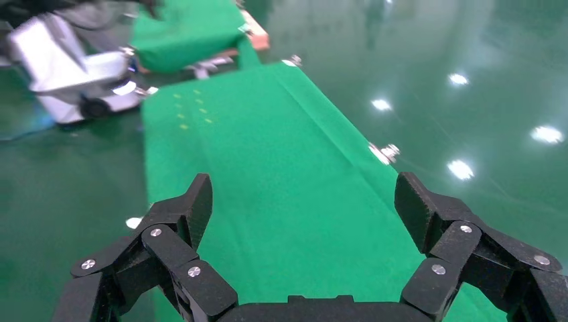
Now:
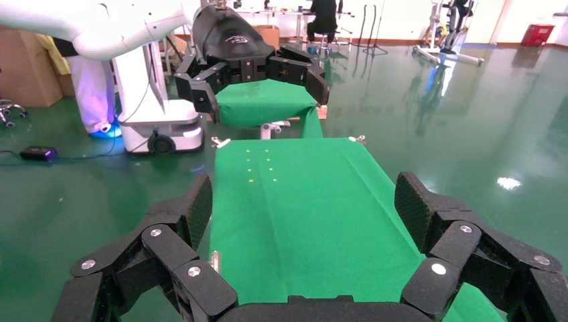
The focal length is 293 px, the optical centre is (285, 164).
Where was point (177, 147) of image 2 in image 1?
[114, 108]
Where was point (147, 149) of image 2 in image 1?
[80, 117]
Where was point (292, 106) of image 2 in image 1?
[220, 38]
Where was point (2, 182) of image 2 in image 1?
out of view
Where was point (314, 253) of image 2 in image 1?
[255, 187]
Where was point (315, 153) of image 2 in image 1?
[250, 85]
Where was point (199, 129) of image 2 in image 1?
[132, 83]
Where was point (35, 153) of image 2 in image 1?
out of view
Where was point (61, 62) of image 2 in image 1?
out of view
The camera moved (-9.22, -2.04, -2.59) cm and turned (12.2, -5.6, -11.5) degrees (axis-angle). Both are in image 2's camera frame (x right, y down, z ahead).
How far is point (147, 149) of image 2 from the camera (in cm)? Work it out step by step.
In image 1: (80, 117)
Lens distortion: small
Without the rotation = (80, 117) rotated by (-12.2, 5.6, 11.5) degrees = (130, 146)
Shift in x = 130 - 147 = -17 px
Pixels from centre = 130 - 285 = -155 px
Depth = (focal length · move right - pixels from centre · move ahead) / shift = (293 · (-9.22) - (-155) · (-2.59)) / (-17) = (-2701.46 - 401.45) / (-17) = -3102.91 / (-17) = 182.5 cm
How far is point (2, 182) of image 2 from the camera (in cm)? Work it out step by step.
In image 1: out of view, so can't triangulate
Estimated depth ≈ 160.0 cm
